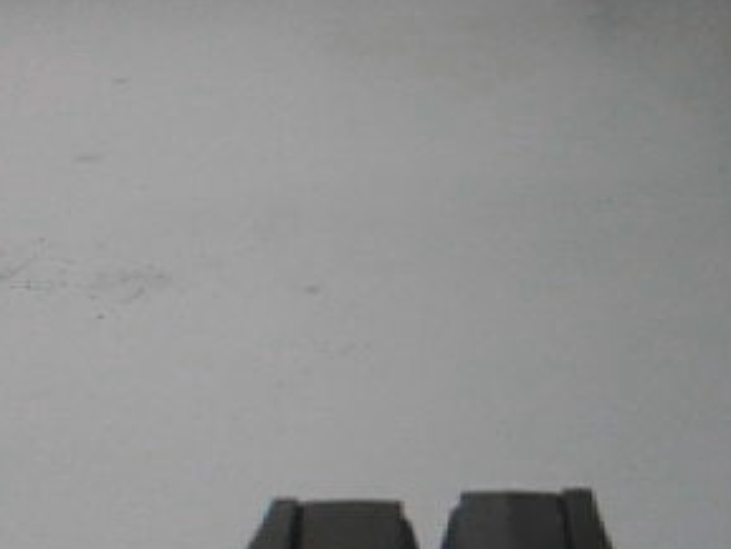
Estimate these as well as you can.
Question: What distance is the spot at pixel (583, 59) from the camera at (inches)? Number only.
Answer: 116.5

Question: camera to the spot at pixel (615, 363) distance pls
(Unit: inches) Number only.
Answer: 70.2

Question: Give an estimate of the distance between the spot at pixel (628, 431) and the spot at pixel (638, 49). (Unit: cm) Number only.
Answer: 161.1

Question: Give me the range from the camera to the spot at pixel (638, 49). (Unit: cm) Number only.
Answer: 302.1

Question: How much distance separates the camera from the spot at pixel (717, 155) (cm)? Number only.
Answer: 242.9

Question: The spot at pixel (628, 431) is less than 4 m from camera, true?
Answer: yes

